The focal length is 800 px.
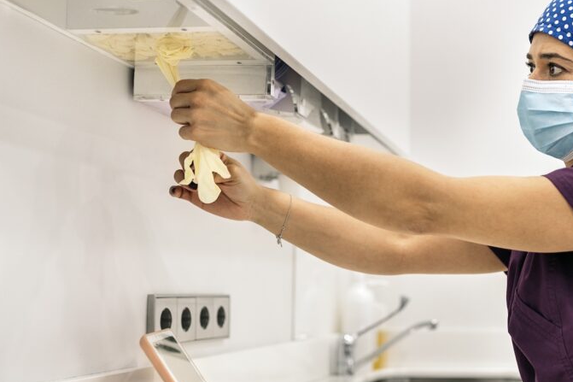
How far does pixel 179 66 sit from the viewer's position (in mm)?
1129

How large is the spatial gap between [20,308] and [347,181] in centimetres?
44

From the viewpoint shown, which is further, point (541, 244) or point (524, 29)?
point (524, 29)

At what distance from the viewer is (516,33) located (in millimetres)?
2458

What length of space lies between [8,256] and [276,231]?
46cm

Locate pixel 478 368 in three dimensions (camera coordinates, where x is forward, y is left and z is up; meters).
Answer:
(2.32, -0.56, -0.52)

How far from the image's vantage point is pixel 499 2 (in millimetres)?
2485

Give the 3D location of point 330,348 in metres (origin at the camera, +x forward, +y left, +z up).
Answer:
(2.17, -0.12, -0.43)

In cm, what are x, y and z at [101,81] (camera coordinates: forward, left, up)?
(122, 28, 16)

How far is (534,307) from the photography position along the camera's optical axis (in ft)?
3.77

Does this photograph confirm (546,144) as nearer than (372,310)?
Yes

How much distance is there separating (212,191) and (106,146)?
288 millimetres

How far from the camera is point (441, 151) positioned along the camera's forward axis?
2.50 m

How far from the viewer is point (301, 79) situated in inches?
47.0

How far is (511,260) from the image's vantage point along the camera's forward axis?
1.29m

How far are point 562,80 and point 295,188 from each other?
37.2 inches

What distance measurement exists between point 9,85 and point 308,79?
402mm

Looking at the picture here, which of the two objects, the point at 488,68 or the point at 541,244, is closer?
the point at 541,244

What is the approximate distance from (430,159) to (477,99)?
0.24m

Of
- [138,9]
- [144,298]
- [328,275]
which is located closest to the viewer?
[138,9]

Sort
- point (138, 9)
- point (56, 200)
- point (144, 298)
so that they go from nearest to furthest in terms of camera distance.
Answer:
point (138, 9)
point (56, 200)
point (144, 298)

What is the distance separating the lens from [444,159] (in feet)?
8.17

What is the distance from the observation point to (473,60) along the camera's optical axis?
250 cm
